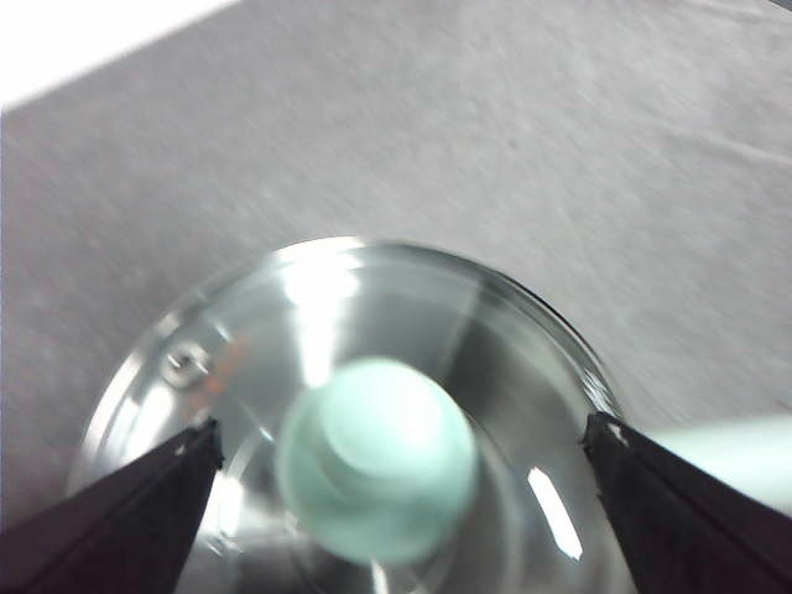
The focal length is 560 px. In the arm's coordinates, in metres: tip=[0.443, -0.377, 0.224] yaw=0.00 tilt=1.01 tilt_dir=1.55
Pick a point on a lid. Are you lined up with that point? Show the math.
Lid: pixel (359, 420)
Spot straight below the gripper: (409, 432)
Gap right in the image: about -0.011 m
Gap up in the image: about 0.002 m
Image right, in the arm's axes = (cos(yaw), sin(yaw)) = (cos(0.00), sin(0.00)) = (1.000, 0.000)
Image up, in the arm's axes = (-sin(yaw), cos(yaw)) = (0.000, 1.000)
Move = gap right * image right + gap up * image up = -0.011 * (1.000, 0.000) + 0.002 * (0.000, 1.000) = (-0.011, 0.002) m
Goal = tip + move = (0.443, -0.377) + (-0.011, 0.002) = (0.432, -0.375) m
Length of the move = sqrt((-0.011)^2 + 0.002^2) = 0.011 m
Lined up (within 0.02 m)? 0.011 < 0.02, so yes
